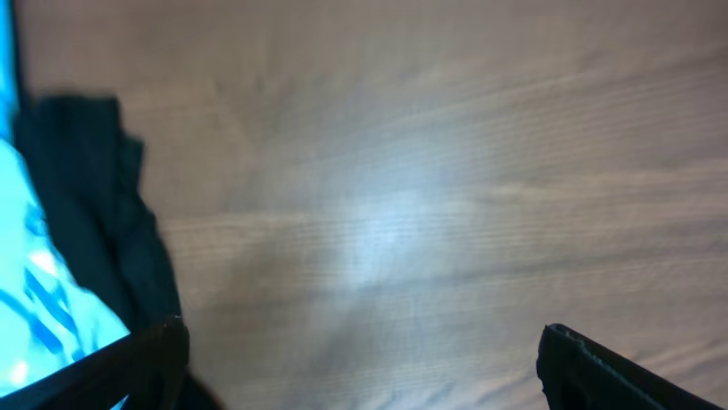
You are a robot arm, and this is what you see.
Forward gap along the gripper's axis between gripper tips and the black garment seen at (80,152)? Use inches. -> 8.1 inches.
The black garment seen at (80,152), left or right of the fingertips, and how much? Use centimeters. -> 22.3 centimeters to the left.
